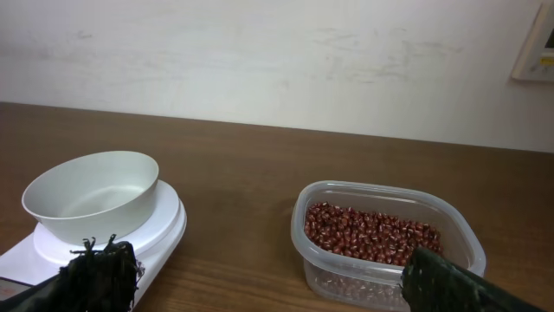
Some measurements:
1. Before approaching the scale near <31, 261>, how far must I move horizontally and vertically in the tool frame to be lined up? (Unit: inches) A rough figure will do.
Left by 9 in and down by 5 in.
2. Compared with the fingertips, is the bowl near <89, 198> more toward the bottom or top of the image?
Top.
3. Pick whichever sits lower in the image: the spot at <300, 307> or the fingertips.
The spot at <300, 307>.
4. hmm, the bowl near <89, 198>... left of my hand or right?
Left.
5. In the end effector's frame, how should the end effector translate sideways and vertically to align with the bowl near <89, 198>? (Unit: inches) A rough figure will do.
Left by 9 in and down by 4 in.
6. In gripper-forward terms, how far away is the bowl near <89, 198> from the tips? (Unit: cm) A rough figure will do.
About 20 cm.
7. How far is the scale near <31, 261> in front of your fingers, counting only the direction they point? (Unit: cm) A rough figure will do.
About 13 cm.
